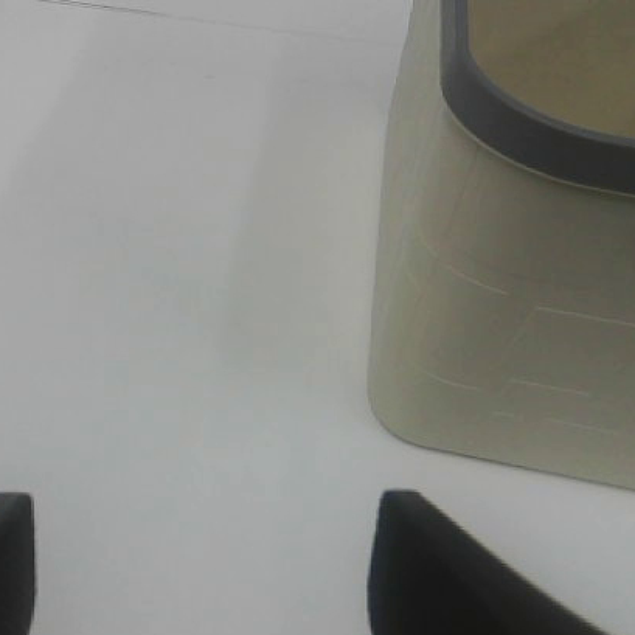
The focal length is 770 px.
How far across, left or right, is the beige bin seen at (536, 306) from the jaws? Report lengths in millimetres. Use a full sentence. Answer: Compared with the fingertips, the beige bin seen at (536, 306) sits off to the side by 132 mm right.
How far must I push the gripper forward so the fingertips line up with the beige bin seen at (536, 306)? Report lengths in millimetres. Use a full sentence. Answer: The approach depth from the fingertips to the beige bin seen at (536, 306) is about 183 mm.
